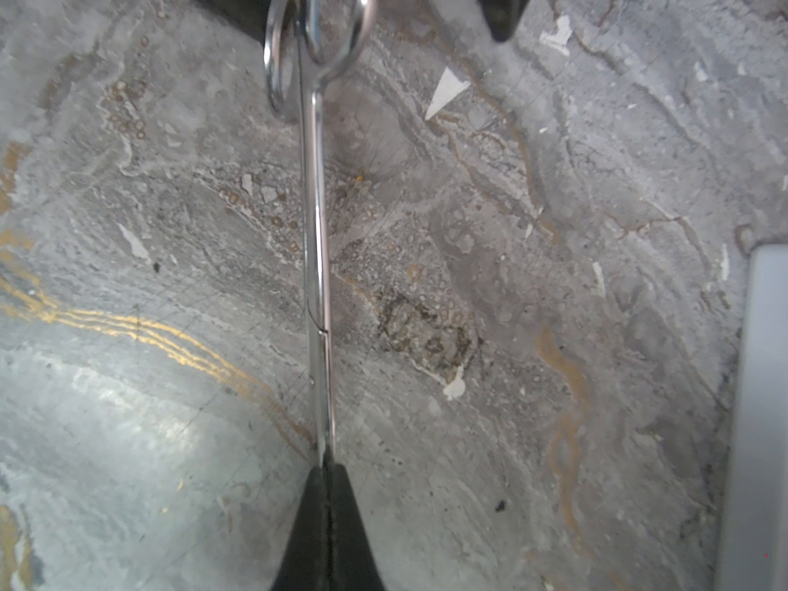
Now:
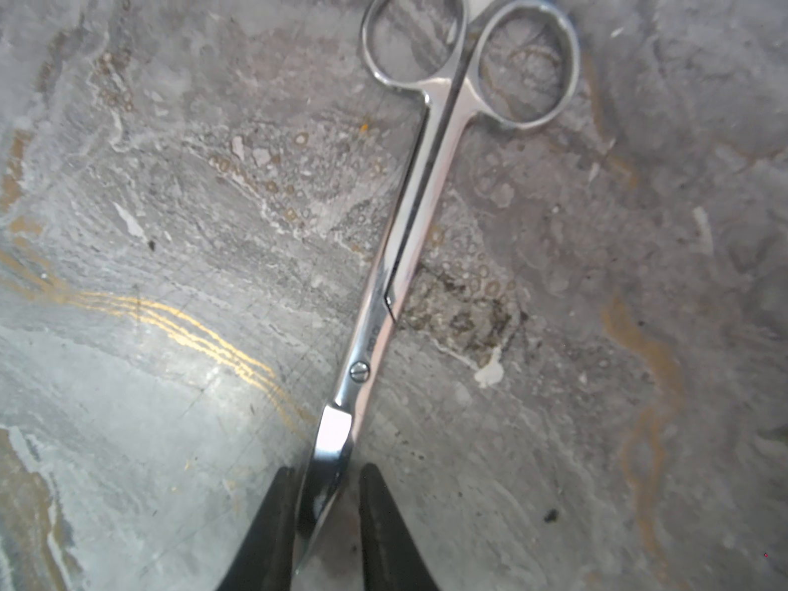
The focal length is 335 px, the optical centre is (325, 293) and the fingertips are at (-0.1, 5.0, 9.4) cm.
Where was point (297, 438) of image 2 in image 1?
[291, 452]
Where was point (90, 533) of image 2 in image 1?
[65, 567]
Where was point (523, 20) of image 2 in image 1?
[480, 111]
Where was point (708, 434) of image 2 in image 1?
[605, 432]
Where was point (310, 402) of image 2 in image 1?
[305, 417]
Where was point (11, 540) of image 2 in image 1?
out of view
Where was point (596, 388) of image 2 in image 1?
[532, 398]
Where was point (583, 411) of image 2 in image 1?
[523, 417]
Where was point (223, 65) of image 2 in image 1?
[236, 110]
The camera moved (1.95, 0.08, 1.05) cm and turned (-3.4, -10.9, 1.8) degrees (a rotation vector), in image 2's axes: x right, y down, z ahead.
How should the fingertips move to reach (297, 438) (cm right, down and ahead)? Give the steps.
Match in image 1: (291, 452)
Lens distortion: small
With the camera's turn undone = (291, 452) rotated by (3.4, 10.9, -1.8) degrees = (360, 428)
Disparity in x = 360 − 297 = 63 px
Pixels from centre = 360 − 325 = 35 px
Depth = (focal length × move right − pixels from centre × move ahead) ÷ disparity = (335 × 1.95 − 35 × 1.05) ÷ 63 = (653.25 − 36.75) ÷ 63 = 616.5 ÷ 63 = 9.8 cm
Right of the camera ≈ -0.8 cm
Down from the camera ≈ 4.0 cm
From the fingertips = (right, down, depth) − fingertips = (-0.8, 4.0, 9.8) − (-0.1, 5.0, 9.4) = (-0.7, -1.0, 0.4) cm
Between the fingers? maybe
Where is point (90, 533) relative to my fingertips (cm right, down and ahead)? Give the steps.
Match in image 1: (65, 567)
Lens distortion: small
With the camera's turn undone = (65, 567) rotated by (3.4, 10.9, -1.8) degrees = (170, 514)
Disparity in x = 170 − 90 = 80 px
Pixels from centre = 170 − 325 = -155 px
Depth = (focal length × move right − pixels from centre × move ahead) ÷ disparity = (335 × 1.95 − (-155) × 1.05) ÷ 80 = (653.25 − (-162.75)) ÷ 80 = 816 ÷ 80 = 10.2 cm
Right of the camera ≈ -7.2 cm
Down from the camera ≈ 6.9 cm
From the fingertips = (right, down, depth) − fingertips = (-7.2, 6.9, 10.2) − (-0.1, 5.0, 9.4) = (-7.1, 1.9, 0.8) cm
Between the fingers? no
